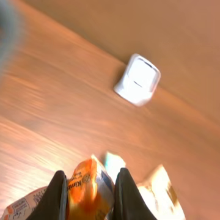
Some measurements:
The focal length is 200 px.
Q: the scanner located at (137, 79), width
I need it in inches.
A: 4.5 in
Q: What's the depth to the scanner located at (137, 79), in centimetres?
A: It's roughly 62.9 cm from the lens.
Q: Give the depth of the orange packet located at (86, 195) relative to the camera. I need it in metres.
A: Looks like 0.076 m.
